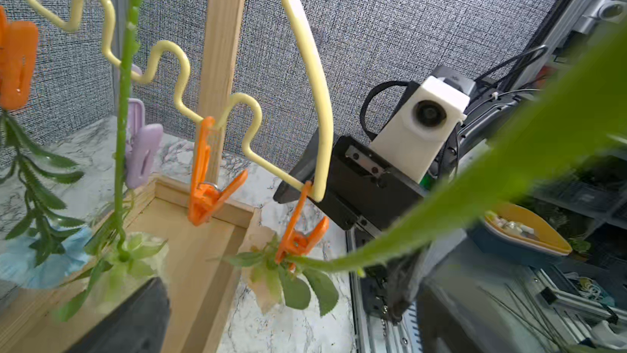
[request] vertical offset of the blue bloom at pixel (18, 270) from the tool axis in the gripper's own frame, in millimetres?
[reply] Move the gripper 86 millimetres down.
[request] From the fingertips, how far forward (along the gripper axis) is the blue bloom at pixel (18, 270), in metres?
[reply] Roughly 0.075 metres.
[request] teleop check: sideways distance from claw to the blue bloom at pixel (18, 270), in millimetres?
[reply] About 213 millimetres left.
